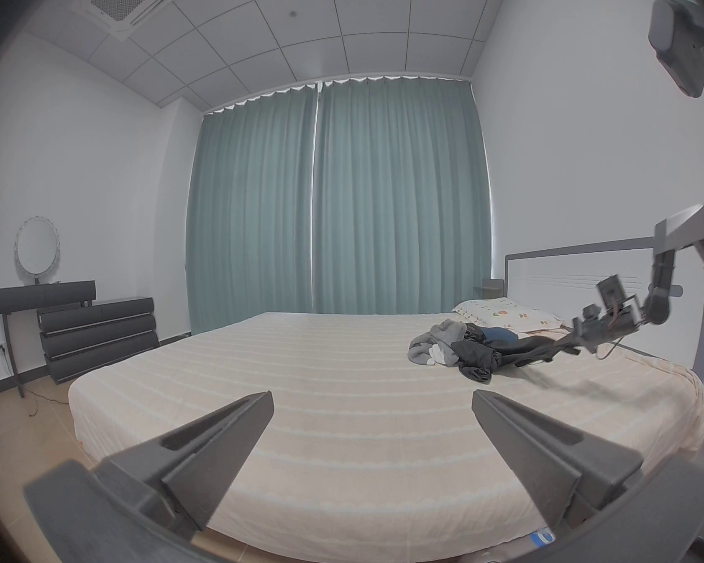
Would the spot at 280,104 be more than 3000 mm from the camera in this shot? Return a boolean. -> false
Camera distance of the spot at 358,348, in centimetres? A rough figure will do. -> Approximately 88 cm.
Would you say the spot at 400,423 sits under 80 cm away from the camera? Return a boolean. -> true
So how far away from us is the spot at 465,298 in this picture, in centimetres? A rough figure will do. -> The camera is 185 cm from the spot at 465,298.
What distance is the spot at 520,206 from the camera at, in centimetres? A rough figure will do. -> That's 127 cm.
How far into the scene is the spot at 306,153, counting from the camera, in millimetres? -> It's about 1998 mm away.
